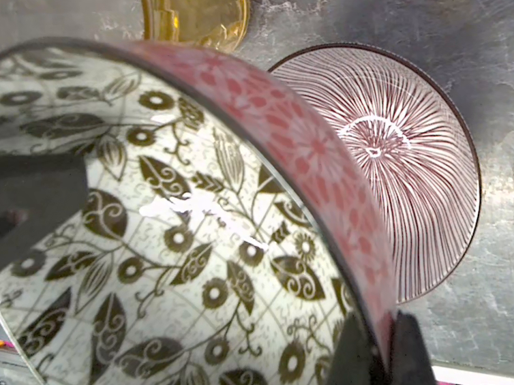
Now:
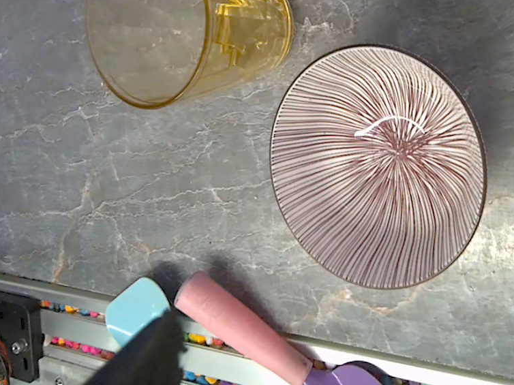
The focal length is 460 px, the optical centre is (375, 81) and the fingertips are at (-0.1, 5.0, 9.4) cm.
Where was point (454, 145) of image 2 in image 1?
[436, 146]
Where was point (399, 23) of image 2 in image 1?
[374, 5]
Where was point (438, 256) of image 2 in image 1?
[425, 265]
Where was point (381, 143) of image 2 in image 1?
[357, 141]
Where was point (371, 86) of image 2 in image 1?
[346, 83]
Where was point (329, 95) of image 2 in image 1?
[300, 93]
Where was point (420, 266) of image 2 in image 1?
[405, 275]
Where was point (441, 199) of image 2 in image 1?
[423, 203]
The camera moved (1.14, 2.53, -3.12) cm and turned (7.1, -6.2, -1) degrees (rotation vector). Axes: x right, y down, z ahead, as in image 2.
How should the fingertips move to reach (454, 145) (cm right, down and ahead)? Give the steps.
Same point in image 1: (436, 146)
Lens distortion: small
Corrected for the turn = (436, 146) rotated by (-7.1, 6.2, 1) degrees = (488, 209)
Parallax in y = 209 - 145 = 64 px
Pixels from centre = 209 - 81 = 128 px
Depth = (focal length * move down - pixels from centre * move ahead) / parallax = (460 * 2.53 - 128 * (-3.12)) / 64 = (1163.8 - (-399.36)) / 64 = 1563.16 / 64 = 24.4 cm
Right of the camera ≈ 4.2 cm
Down from the camera ≈ 3.2 cm
Offset = (right, down, depth) - fingertips = (4.2, 3.2, 24.4) - (-0.1, 5.0, 9.4) = (4.3, -1.8, 15.0) cm
Between the fingers? no
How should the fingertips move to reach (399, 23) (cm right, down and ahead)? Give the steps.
Same point in image 1: (374, 5)
Lens distortion: small
Corrected for the turn = (374, 5) rotated by (-7.1, 6.2, 1) degrees = (425, 63)
Parallax in y = 63 - 23 = 40 px
Pixels from centre = 63 - 81 = -18 px
Depth = (focal length * move down - pixels from centre * move ahead) / parallax = (460 * 2.53 - (-18) * (-3.12)) / 40 = (1163.8 - 56.16) / 40 = 1107.64 / 40 = 27.7 cm
Right of the camera ≈ 1.4 cm
Down from the camera ≈ -3.3 cm
Offset = (right, down, depth) - fingertips = (1.4, -3.3, 27.7) - (-0.1, 5.0, 9.4) = (1.5, -8.3, 18.3) cm
Between the fingers? no
